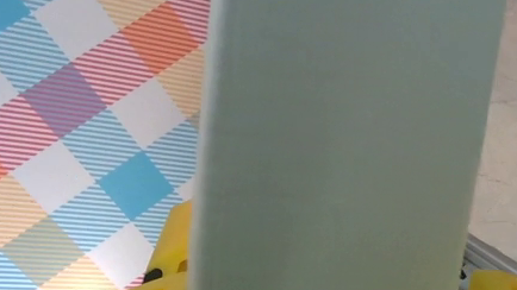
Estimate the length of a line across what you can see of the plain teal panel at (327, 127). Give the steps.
Physical size ≈ 4.4 cm
Opposite edges: (202, 117), (483, 141)
Size in pixels = √((483 - 202)² + (141 - 117)²) = 282 px
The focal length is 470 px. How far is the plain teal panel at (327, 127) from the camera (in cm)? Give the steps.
Distance = focal length · physical size / size in pixels = 470 · 4.4 / 282 = 7.3 cm
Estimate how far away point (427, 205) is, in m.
0.075
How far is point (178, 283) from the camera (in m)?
0.084
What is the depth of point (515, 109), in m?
0.219
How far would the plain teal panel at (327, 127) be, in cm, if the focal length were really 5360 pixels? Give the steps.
Distance = focal length · physical size / size in pixels = 5360 · 4.4 / 282 = 83.6 cm
